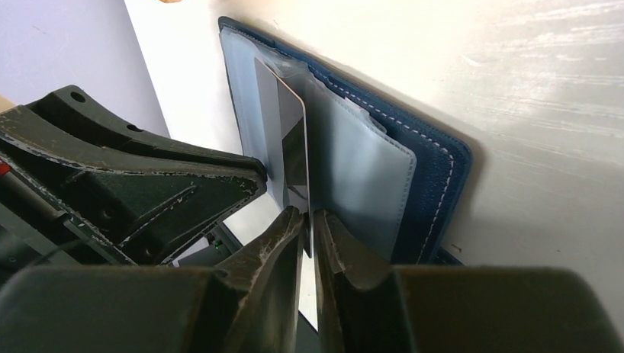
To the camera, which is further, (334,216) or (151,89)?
(151,89)

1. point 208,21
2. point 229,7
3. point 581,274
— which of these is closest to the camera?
point 581,274

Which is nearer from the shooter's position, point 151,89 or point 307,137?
point 307,137

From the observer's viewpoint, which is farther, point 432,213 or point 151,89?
point 151,89

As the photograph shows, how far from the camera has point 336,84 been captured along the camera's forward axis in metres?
0.12

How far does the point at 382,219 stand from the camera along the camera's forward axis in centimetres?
12.0

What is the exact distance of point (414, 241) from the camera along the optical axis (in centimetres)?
11.1

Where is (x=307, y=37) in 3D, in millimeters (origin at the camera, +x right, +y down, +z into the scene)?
(-2, -56, 132)

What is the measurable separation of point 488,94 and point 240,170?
0.435 feet

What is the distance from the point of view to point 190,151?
0.19 meters

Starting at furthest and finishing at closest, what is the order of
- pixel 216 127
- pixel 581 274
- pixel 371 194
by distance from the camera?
pixel 216 127 → pixel 371 194 → pixel 581 274

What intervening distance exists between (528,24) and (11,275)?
9.75 inches

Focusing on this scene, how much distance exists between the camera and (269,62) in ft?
0.47

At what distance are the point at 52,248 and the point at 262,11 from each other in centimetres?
15.0

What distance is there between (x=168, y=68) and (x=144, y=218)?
0.900 ft

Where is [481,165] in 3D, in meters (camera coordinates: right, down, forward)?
(0.045, -0.003, 0.087)

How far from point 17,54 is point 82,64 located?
7.8 centimetres

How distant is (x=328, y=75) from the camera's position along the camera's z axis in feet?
0.40

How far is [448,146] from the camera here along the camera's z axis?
88 millimetres

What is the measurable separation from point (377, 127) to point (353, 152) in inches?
0.69

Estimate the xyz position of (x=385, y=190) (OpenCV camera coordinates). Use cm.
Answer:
(2.6, 0.5, 11.4)

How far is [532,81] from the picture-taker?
6.9 cm

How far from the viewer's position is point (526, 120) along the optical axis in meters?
0.07
